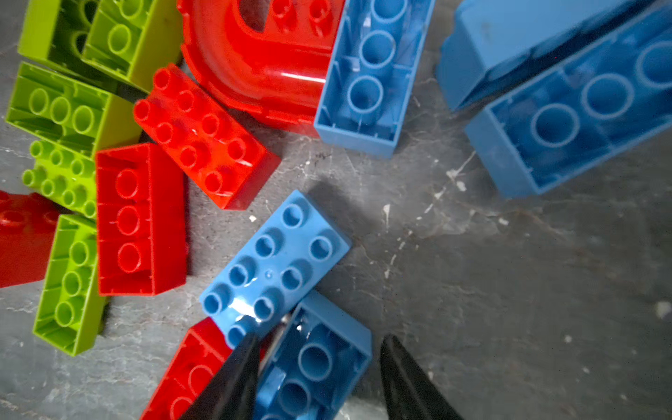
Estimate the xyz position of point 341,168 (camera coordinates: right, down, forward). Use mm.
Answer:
(9, -18, 111)

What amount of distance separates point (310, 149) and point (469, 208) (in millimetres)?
75

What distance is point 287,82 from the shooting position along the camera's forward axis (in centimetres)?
10.7

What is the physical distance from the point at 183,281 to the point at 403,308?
0.355ft

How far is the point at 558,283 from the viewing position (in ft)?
0.304

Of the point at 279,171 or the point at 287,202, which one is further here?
the point at 279,171

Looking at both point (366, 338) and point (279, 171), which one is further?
point (279, 171)

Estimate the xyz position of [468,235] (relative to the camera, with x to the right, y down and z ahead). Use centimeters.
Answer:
(6.2, 1.0, 9.9)

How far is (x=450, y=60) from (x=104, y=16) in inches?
6.29

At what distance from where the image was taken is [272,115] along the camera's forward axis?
10.5cm

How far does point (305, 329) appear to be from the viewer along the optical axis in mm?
99

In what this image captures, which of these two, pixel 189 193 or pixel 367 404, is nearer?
pixel 367 404

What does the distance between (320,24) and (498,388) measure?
0.508ft

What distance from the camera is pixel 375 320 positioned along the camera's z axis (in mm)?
106

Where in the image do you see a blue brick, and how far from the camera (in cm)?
(316, 363), 9.3 cm

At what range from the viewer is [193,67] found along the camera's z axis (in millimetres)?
109

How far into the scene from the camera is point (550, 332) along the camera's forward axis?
9.3 centimetres

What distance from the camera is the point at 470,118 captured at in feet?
0.330
